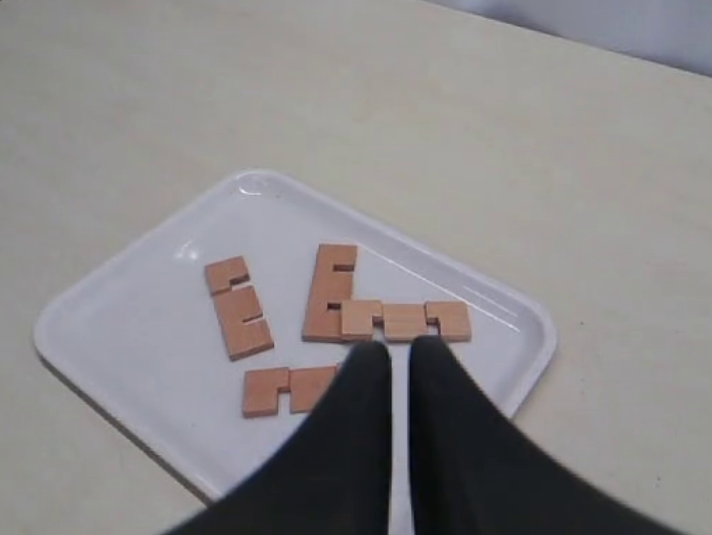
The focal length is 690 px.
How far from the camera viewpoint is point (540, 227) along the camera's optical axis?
46.9 cm

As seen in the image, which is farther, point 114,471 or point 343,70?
point 343,70

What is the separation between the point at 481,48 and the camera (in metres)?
0.639

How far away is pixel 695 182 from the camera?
496mm

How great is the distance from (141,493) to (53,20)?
0.544 metres

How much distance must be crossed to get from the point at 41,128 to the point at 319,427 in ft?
1.847

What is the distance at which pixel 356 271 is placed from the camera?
1.462 feet

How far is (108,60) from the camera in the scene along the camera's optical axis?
0.644 metres

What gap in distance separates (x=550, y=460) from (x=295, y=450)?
29mm

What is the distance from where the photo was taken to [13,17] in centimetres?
70.9

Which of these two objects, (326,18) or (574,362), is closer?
(574,362)

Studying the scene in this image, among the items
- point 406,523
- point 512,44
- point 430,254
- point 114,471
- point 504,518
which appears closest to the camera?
point 504,518

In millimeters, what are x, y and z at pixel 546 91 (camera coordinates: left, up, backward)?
(-164, 151, -585)

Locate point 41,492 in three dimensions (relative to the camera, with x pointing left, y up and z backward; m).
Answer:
(0.155, -0.110, -0.354)

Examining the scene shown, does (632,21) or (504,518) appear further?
(632,21)

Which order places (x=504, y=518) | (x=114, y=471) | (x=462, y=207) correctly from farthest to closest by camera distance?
(x=462, y=207)
(x=114, y=471)
(x=504, y=518)

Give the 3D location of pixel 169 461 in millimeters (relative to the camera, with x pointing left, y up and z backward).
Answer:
(93, -96, -355)

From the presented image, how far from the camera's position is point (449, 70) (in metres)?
0.613

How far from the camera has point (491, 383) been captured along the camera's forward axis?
15.16 inches

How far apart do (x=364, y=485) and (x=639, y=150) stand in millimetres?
514

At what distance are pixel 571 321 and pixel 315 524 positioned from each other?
37.3cm

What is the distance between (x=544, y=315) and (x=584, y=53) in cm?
33.3

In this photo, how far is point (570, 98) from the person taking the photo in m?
0.576
